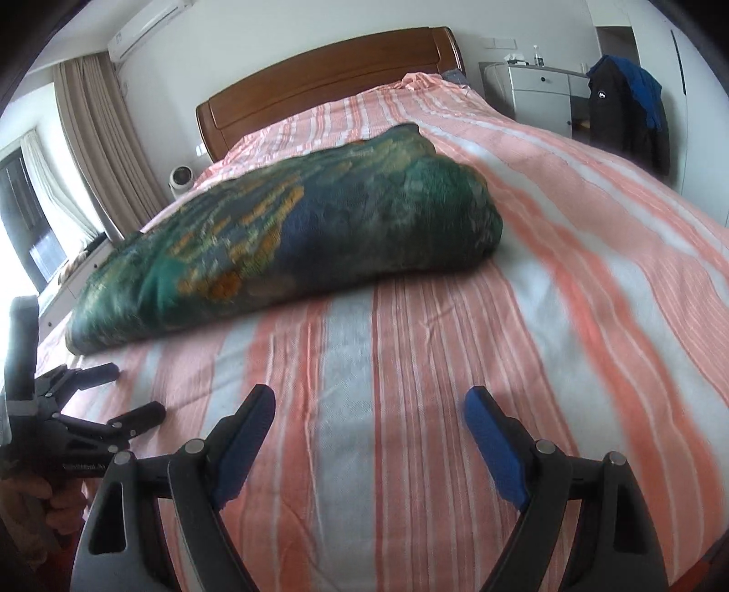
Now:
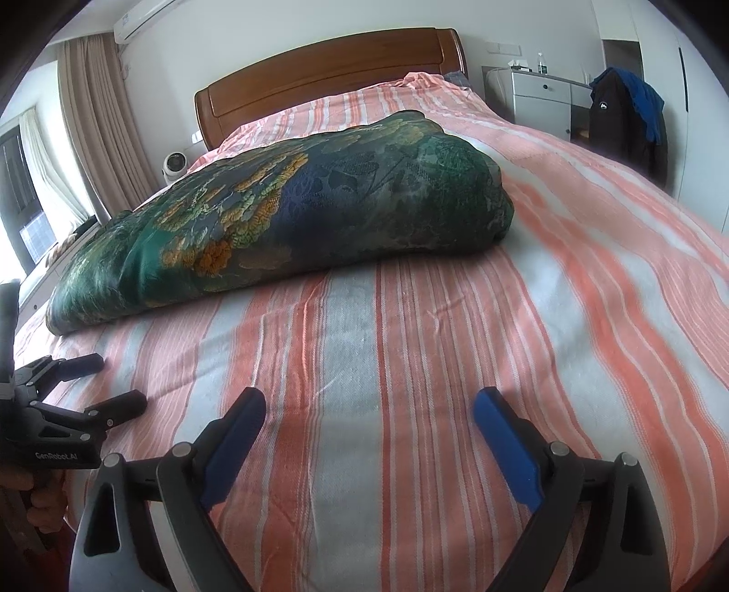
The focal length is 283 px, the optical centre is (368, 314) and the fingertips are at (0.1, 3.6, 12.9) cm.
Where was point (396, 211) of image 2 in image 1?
[387, 239]
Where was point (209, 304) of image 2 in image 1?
[222, 326]
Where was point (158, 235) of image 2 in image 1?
[172, 264]
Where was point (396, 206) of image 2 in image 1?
[386, 234]
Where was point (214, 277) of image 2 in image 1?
[226, 303]
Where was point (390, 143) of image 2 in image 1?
[379, 171]
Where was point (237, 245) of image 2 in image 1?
[245, 276]
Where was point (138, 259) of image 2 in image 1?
[154, 287]
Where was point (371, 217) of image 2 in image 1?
[364, 246]
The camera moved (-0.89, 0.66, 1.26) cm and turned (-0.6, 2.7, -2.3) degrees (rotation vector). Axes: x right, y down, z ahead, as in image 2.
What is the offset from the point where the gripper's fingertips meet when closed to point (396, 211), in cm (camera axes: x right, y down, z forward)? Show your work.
Match in image 1: (387, 239)
Lens distortion: too large to triangulate
Depth ≈ 13.6 cm
Right of the camera ≈ 1.4 cm
Down from the camera ≈ -5.2 cm
From the fingertips = (right, down, depth) - fingertips = (1.4, -5.2, 13.6) - (0.1, 3.6, 12.9) = (1.3, -8.8, 0.7) cm
Between the fingers? no
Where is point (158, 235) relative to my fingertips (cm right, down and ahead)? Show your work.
Match in image 1: (172, 264)
Lens distortion: too large to triangulate
Depth ≈ 15.6 cm
Right of the camera ≈ -15.1 cm
Down from the camera ≈ -5.7 cm
From the fingertips = (right, down, depth) - fingertips = (-15.1, -5.7, 15.6) - (0.1, 3.6, 12.9) = (-15.2, -9.3, 2.7) cm
Between the fingers? no
